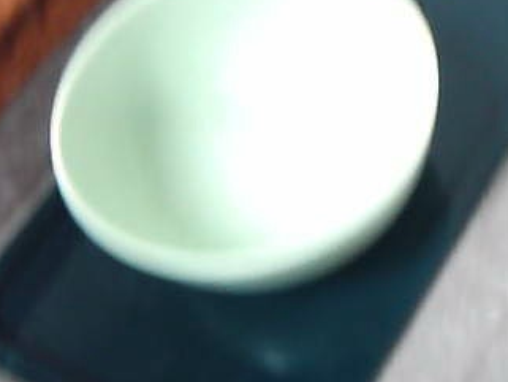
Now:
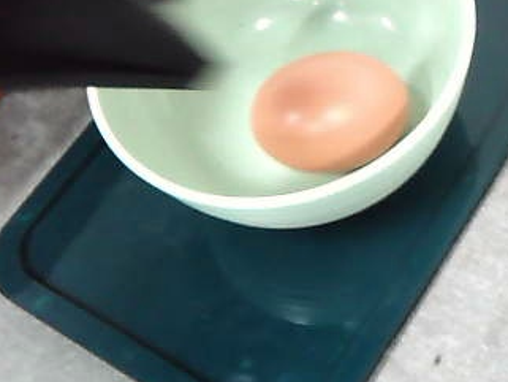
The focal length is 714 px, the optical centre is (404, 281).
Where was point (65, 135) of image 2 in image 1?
[33, 190]
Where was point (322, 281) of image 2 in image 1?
[296, 333]
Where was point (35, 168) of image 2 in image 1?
[4, 224]
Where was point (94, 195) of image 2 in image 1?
[64, 250]
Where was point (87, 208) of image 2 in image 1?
[58, 264]
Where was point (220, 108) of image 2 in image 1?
[190, 161]
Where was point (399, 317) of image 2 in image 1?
[374, 368]
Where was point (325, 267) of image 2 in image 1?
[299, 318]
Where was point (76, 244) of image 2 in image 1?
[47, 301]
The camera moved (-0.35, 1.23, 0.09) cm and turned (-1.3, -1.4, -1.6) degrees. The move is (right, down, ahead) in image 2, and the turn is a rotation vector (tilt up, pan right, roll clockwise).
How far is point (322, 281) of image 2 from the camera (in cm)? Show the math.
In image 1: (296, 333)
Lens distortion: small
With the camera's turn undone = (296, 333) rotated by (1.3, 1.4, 1.6) degrees = (313, 314)
Shift in y = 314 - 281 = 33 px
Pixels from centre = 314 - 281 = 33 px
Depth = (focal length × move down - pixels from centre × move ahead) / shift = (714 × 1.23 - 33 × 0.09) / 33 = (878.22 - 2.97) / 33 = 875.25 / 33 = 26.5 cm
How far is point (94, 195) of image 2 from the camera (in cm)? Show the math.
In image 1: (64, 250)
Lens distortion: small
With the camera's turn undone = (64, 250) rotated by (1.3, 1.4, 1.6) degrees = (86, 225)
Shift in y = 225 - 195 = 30 px
Pixels from centre = 225 - 281 = -56 px
Depth = (focal length × move down - pixels from centre × move ahead) / shift = (714 × 1.23 - (-56) × 0.09) / 30 = (878.22 - (-5.04)) / 30 = 883.26 / 30 = 29.4 cm
